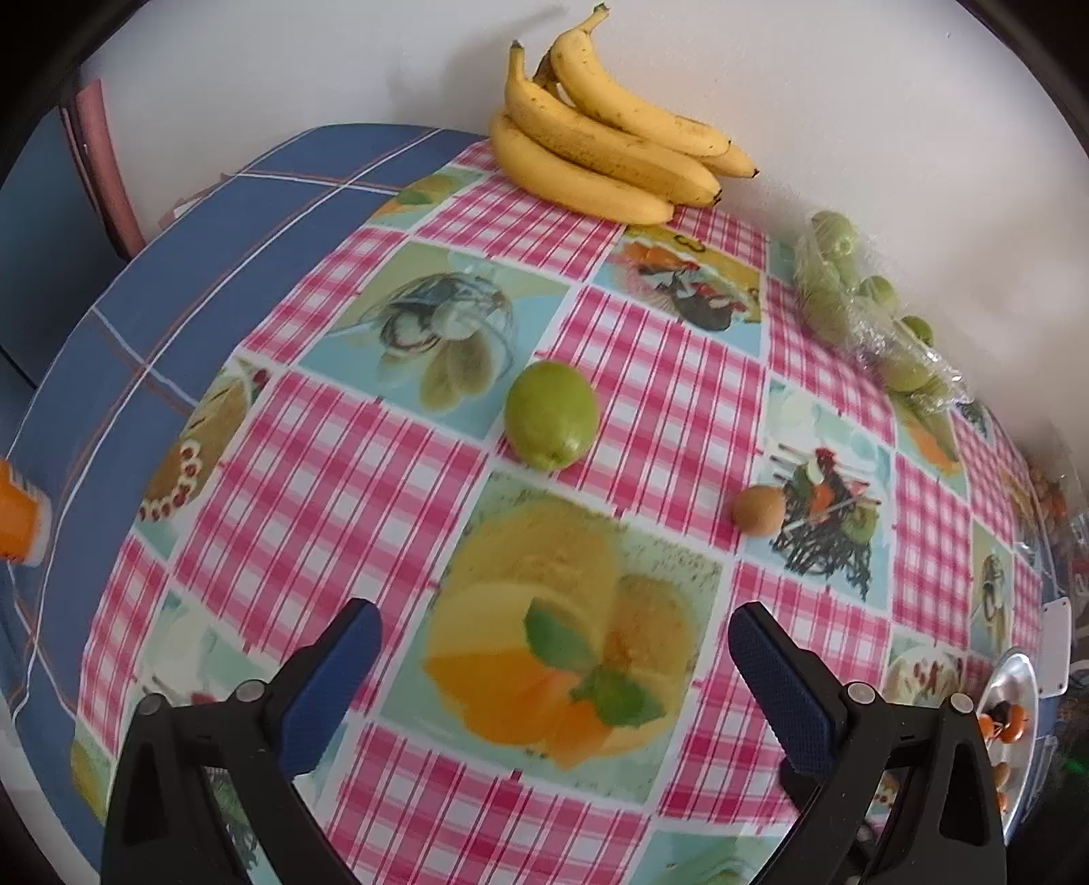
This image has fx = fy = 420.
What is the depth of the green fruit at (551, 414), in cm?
17.0
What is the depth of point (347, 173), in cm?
26.8
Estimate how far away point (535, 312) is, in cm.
21.4
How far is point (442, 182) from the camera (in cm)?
26.6
